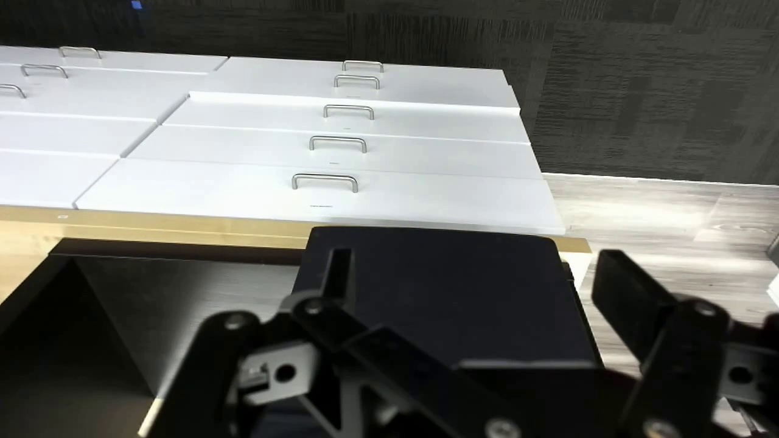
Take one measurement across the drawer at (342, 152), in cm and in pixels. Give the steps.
True size ≈ 77.5 cm
Edges: (141, 143), (536, 162)
Apparent size = sqrt((536 - 141)^2 + (162 - 143)^2) = 395 px
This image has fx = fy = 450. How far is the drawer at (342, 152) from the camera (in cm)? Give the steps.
Distance = focal length * true size / apparent size = 450 * 77.5 / 395 = 88.3 cm
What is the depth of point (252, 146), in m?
0.88
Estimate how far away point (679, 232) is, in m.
1.77
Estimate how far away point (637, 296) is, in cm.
13.3
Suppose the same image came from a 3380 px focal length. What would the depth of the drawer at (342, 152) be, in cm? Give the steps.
Distance = focal length * true size / apparent size = 3380 * 77.5 / 395 = 663.2 cm
